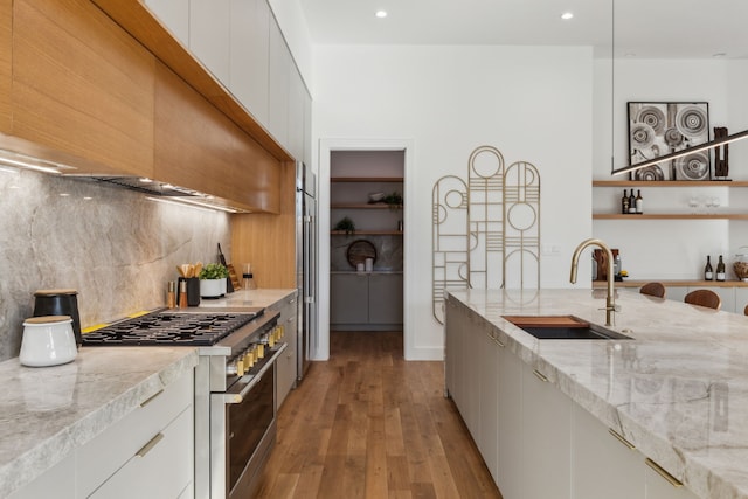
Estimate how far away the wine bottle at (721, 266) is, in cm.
532.8
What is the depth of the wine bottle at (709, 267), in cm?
534.8
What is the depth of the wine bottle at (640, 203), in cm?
532.6
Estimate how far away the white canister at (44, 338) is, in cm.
138.2
